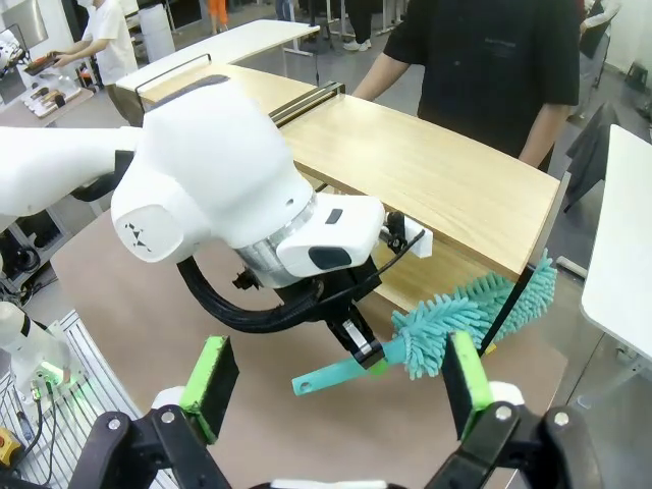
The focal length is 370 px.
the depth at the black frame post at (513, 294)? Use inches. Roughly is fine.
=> 14 inches
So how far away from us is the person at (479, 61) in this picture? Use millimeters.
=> 704 millimeters
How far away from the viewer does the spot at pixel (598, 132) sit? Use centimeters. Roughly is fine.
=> 138 centimeters
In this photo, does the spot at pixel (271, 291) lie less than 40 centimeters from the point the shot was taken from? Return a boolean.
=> false
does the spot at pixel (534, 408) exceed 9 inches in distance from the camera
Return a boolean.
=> true
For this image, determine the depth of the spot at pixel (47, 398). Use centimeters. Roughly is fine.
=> 69 centimeters
